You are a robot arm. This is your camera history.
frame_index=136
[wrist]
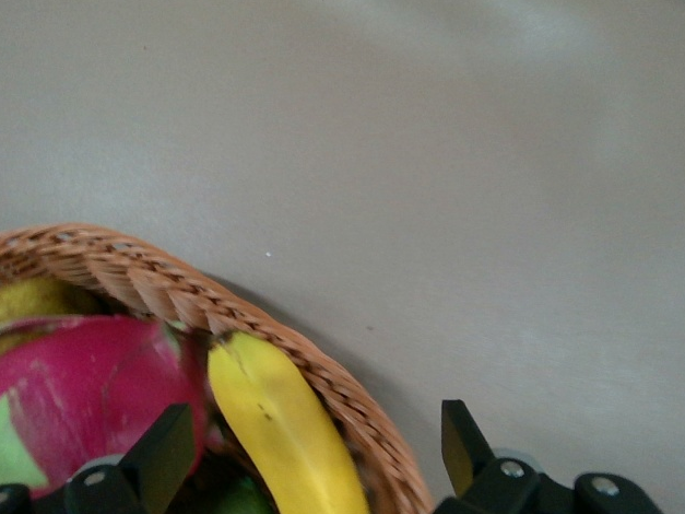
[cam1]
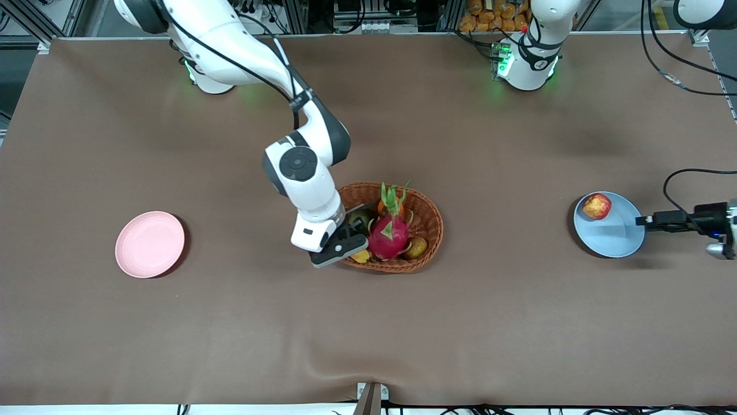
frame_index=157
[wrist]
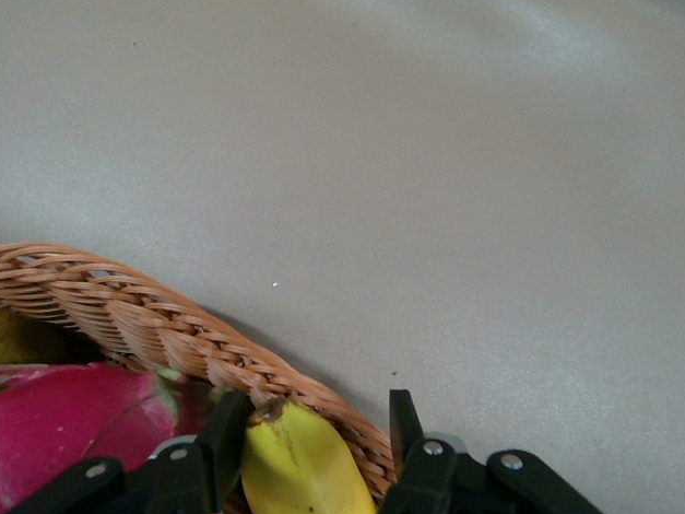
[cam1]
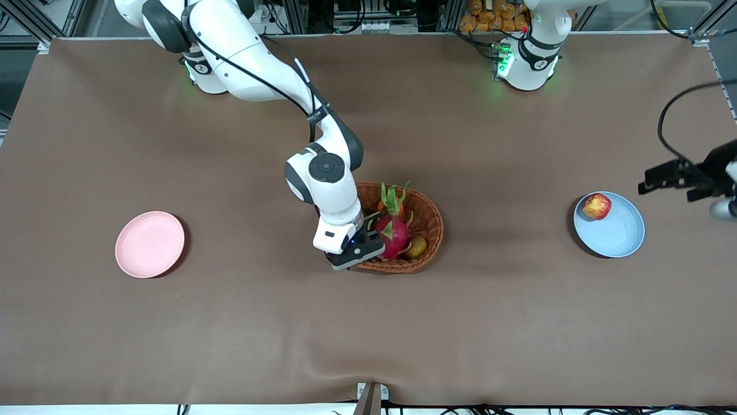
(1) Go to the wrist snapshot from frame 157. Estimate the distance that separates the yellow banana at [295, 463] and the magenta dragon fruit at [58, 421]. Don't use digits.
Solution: Eight centimetres
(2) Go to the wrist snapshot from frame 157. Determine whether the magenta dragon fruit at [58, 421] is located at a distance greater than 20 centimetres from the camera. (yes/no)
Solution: No
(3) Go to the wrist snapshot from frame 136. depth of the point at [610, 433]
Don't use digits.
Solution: Twenty-five centimetres
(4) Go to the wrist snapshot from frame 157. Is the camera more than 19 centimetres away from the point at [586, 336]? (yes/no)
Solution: Yes
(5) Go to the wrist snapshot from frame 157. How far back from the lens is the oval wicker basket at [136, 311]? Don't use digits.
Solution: Eighteen centimetres
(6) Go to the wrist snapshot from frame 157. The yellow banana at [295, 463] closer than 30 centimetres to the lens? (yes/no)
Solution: Yes
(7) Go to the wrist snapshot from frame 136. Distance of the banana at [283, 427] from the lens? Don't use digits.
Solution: Nineteen centimetres
